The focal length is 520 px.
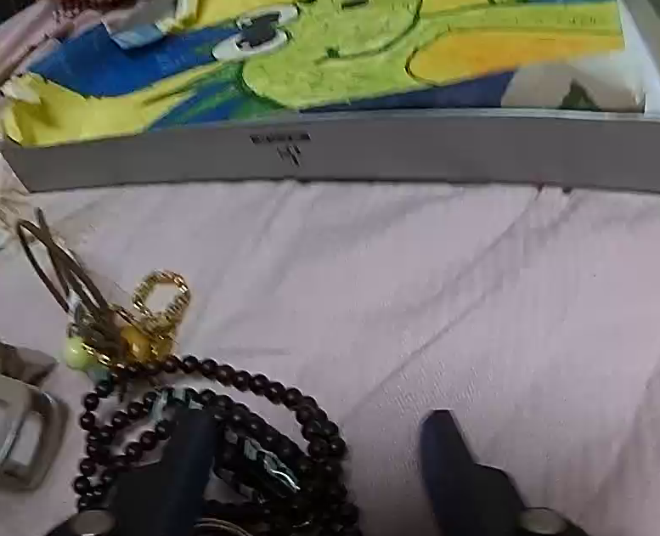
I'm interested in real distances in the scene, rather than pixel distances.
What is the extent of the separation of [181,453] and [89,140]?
17.2 cm

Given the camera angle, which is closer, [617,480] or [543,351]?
[617,480]

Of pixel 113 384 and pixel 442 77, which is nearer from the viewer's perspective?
pixel 113 384

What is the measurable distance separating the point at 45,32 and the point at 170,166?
0.420 meters

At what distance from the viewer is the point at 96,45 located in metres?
0.312

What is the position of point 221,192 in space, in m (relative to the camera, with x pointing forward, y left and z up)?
(0.215, 0.046, 0.032)

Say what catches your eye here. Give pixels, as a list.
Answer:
- bead necklace [317, 437]

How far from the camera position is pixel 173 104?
28.7 cm

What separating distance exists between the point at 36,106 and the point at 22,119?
0.043 ft

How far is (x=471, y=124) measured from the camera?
16.1cm

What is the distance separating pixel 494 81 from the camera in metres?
0.148

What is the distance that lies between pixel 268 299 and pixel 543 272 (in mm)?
87

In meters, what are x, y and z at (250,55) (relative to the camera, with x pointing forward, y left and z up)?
(0.304, 0.049, 0.132)

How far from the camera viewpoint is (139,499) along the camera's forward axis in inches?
3.24

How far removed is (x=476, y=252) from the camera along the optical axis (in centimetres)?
16.1

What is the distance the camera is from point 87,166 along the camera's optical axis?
23.3 centimetres

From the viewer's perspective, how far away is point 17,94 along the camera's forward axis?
255 millimetres

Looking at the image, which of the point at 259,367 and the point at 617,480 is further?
the point at 259,367
